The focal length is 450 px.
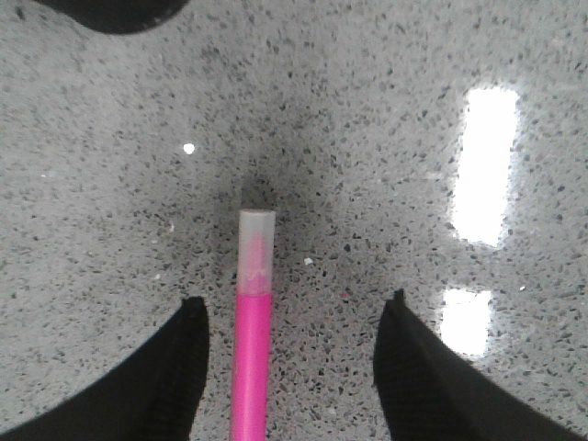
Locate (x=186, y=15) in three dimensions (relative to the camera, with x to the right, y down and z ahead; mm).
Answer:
(-47, -82, 199)

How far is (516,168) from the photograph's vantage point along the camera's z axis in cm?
17.9

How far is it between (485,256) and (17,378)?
0.232 meters

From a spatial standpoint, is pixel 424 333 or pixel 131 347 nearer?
pixel 424 333

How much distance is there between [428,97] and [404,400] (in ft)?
0.414

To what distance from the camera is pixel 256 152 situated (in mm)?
198

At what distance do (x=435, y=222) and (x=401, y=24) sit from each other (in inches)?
3.20

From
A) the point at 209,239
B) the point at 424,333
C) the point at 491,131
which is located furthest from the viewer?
the point at 209,239

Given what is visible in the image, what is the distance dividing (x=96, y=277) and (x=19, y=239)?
44 millimetres

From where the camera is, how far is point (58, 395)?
0.227 m

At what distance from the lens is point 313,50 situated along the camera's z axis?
19.0 cm

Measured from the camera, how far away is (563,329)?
0.594 ft

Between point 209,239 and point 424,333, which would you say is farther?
point 209,239

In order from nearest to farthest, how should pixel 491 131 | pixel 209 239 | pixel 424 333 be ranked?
pixel 424 333
pixel 491 131
pixel 209 239

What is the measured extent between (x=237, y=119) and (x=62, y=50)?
90 mm

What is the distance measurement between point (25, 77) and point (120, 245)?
3.61 inches

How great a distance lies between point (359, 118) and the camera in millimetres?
189

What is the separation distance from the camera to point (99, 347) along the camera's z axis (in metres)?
0.220

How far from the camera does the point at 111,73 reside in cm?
20.8

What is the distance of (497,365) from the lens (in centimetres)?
18.7

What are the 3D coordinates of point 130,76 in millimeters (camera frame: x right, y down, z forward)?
(-74, -57, 206)

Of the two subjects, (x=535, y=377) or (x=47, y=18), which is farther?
(x=47, y=18)

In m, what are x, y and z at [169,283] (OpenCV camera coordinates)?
(-0.058, 0.038, 0.211)
